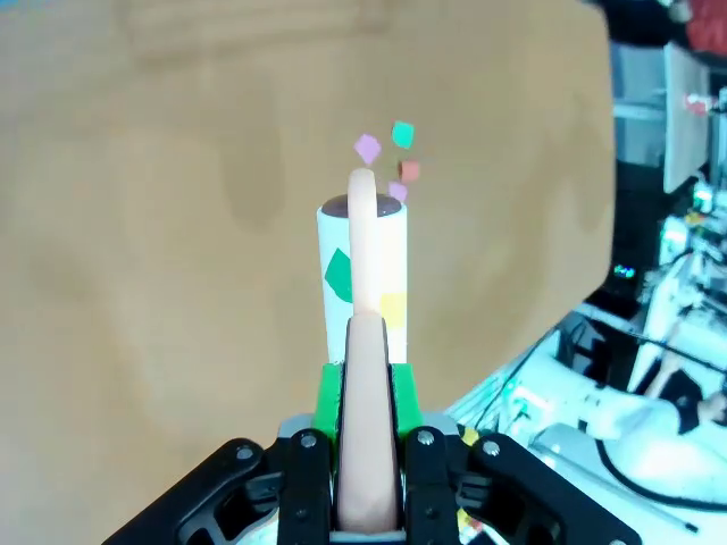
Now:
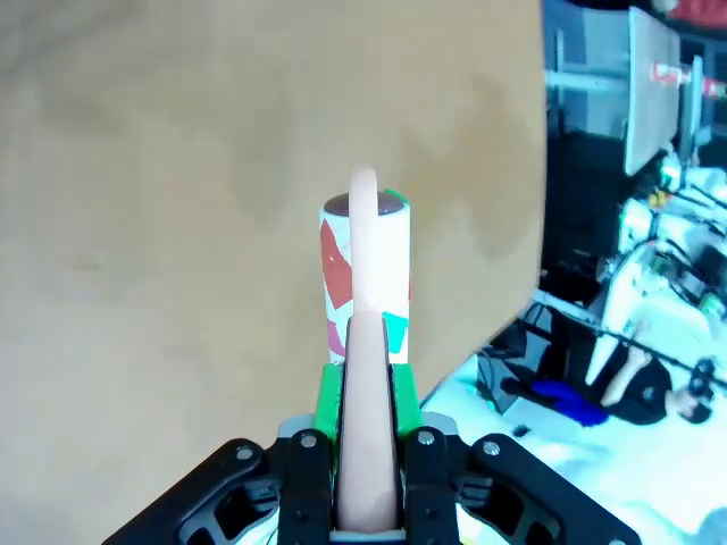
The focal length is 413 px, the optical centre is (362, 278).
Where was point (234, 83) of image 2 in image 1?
[471, 74]
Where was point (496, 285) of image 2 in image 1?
[584, 255]
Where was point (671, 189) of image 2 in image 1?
[704, 210]
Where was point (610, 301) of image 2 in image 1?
[652, 311]
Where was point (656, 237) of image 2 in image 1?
[692, 251]
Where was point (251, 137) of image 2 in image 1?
[476, 110]
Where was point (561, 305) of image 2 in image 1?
[607, 318]
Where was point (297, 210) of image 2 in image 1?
[492, 163]
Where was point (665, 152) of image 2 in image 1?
[696, 179]
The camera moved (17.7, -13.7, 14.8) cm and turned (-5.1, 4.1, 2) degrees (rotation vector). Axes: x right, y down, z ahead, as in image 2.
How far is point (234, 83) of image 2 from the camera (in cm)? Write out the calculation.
In image 1: (471, 74)
Lens distortion: too large to triangulate
Estimated depth ≈ 26.1 cm
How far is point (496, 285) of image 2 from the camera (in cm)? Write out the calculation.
In image 1: (584, 255)
Lens distortion: too large to triangulate
Estimated depth ≈ 61.0 cm
